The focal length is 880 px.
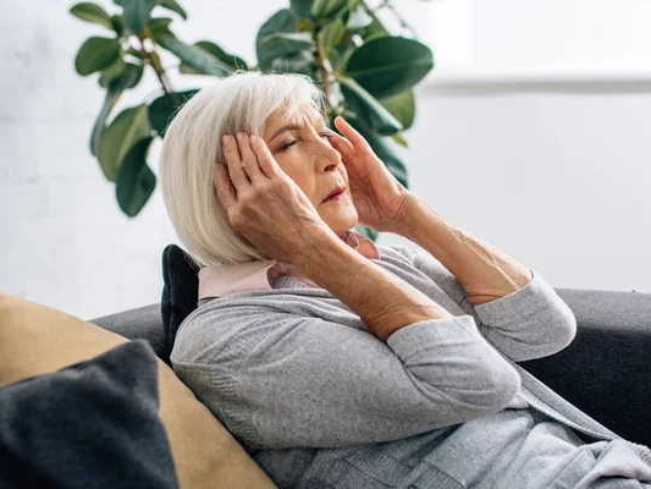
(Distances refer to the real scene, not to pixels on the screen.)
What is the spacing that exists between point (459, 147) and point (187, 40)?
113 cm

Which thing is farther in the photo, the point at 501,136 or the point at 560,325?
the point at 501,136

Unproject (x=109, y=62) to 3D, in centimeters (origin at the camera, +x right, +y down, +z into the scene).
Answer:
(-57, -48, 232)

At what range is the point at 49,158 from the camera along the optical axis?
249 centimetres

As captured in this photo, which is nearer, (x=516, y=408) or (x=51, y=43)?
(x=516, y=408)

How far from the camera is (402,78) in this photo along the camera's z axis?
2223 millimetres

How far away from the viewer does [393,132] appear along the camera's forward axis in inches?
84.8

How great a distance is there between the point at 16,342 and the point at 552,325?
845 millimetres

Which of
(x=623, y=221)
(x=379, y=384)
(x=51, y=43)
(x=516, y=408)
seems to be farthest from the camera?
(x=623, y=221)

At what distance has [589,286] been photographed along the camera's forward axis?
3.14 m

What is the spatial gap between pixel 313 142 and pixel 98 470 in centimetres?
80

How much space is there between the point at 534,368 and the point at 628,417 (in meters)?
0.19

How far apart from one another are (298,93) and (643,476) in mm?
795

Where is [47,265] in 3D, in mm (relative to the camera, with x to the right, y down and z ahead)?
(-797, 61, 2505)

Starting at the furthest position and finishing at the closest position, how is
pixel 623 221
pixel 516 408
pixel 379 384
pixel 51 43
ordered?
pixel 623 221, pixel 51 43, pixel 516 408, pixel 379 384

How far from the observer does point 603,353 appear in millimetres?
1598

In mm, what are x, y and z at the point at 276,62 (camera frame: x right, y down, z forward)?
(-121, -449, 2168)

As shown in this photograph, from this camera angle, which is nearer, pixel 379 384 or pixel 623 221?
pixel 379 384

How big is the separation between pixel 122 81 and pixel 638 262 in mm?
1828

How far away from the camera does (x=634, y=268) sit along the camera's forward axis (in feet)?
9.95

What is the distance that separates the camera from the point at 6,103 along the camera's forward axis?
2.36 meters

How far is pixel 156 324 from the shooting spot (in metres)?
1.54

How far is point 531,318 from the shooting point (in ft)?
4.75
